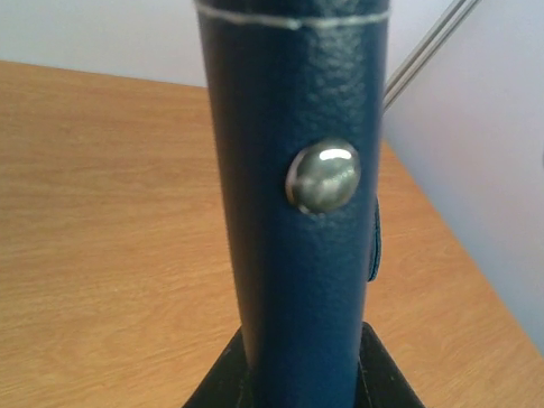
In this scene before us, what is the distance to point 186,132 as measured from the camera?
600 millimetres

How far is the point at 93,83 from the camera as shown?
56.9cm

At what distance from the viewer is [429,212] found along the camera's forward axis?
79.8cm

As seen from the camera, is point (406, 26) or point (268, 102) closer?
point (268, 102)

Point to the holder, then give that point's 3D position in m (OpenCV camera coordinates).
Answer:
(291,228), at (0.002, 0.002, 0.040)

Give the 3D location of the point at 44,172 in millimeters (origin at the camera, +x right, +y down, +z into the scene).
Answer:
(-227, -32, 453)

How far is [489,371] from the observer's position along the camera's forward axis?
1.956 ft

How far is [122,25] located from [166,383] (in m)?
0.424

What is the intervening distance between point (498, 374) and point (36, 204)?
2.021ft

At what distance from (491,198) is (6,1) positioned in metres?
0.769

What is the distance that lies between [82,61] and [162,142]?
0.482ft

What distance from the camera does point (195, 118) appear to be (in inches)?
24.78

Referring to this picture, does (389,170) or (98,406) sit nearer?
(98,406)

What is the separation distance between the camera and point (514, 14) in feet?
2.359

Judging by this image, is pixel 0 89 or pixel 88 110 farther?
pixel 88 110

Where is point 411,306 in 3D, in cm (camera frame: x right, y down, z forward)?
(19.4, 14.2, 60.1)

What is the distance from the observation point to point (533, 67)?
27.66 inches

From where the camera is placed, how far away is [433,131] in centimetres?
85.1
